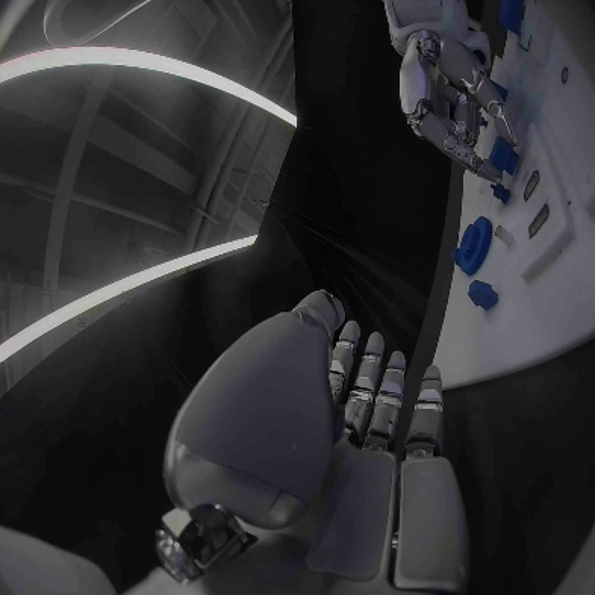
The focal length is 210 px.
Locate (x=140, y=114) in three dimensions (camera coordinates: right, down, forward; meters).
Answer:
(-1.502, -1.459, 1.374)

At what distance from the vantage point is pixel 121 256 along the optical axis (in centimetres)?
183.4

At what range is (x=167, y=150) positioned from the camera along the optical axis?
1788mm

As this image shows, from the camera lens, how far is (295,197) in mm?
1502

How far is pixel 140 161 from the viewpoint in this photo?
1.517 meters

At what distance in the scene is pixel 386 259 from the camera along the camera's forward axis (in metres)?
1.171

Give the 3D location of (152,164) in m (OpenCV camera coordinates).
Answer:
(-1.456, -1.108, 1.643)

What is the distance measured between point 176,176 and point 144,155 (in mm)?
444

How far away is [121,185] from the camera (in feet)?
4.954

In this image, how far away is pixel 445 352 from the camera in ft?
0.584

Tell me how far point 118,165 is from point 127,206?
0.366 m

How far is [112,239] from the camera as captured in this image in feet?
5.498

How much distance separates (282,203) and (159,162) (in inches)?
55.94

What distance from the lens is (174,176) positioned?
193.3 centimetres

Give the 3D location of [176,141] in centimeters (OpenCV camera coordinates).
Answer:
(-132.8, -141.6, 184.7)

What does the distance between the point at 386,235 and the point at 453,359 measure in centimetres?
115.1
